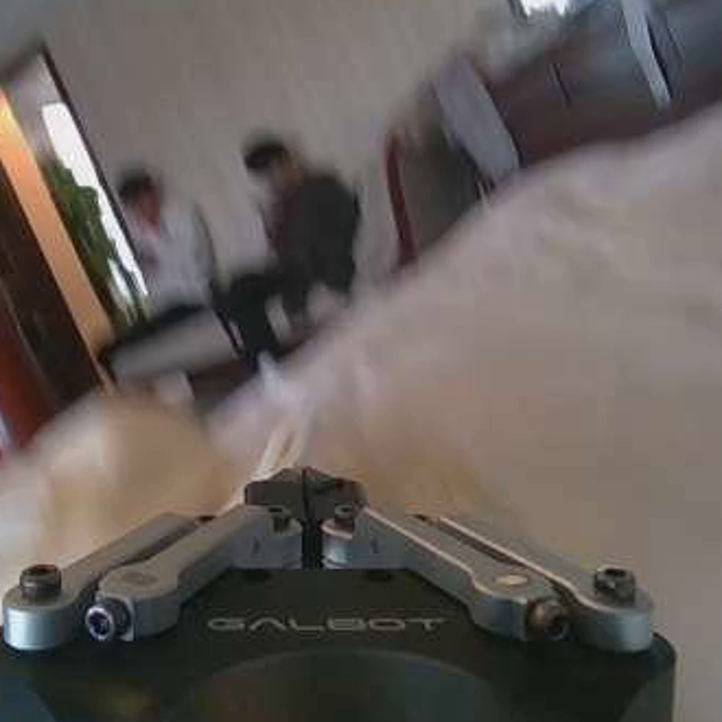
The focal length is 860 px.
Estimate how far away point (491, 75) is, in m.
3.044
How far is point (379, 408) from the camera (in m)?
0.663
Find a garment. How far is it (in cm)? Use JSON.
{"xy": [173, 248], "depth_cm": 438.8}
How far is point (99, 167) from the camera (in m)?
4.790
